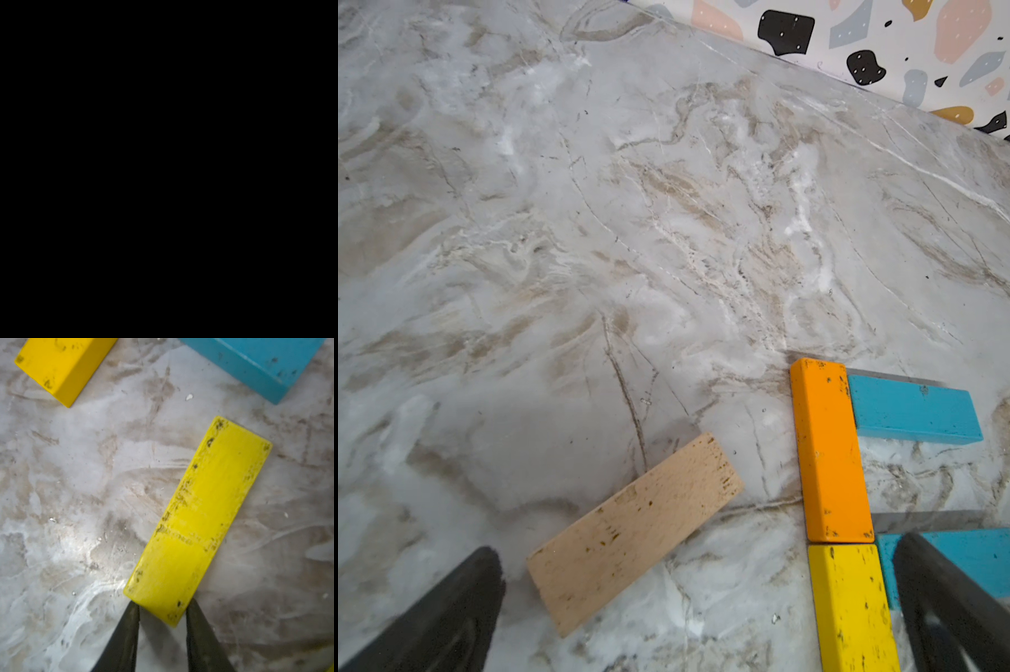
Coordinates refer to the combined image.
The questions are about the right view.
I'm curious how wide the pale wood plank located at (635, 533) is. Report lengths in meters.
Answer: approx. 0.030 meters
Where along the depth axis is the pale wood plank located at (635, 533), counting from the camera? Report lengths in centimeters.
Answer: approx. 15.2 centimeters
